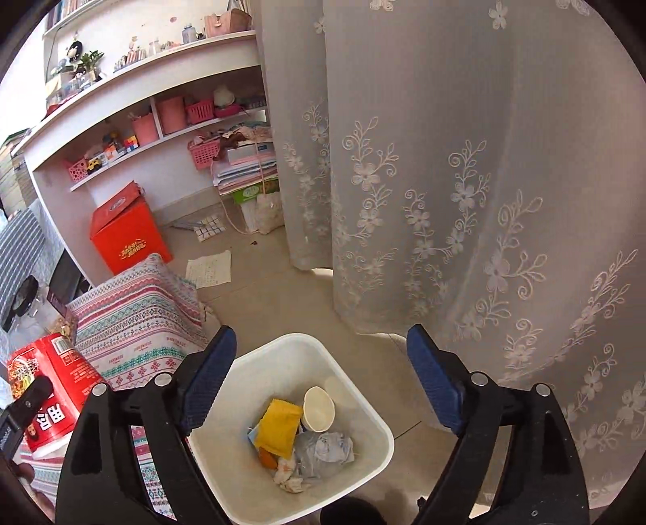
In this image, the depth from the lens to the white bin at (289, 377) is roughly 38.4cm.
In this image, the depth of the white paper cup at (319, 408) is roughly 37.3cm.
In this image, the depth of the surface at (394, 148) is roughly 28.1cm.
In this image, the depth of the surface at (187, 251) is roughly 91.3cm.
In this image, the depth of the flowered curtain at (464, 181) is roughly 26.9cm.
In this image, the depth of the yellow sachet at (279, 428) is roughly 37.9cm.
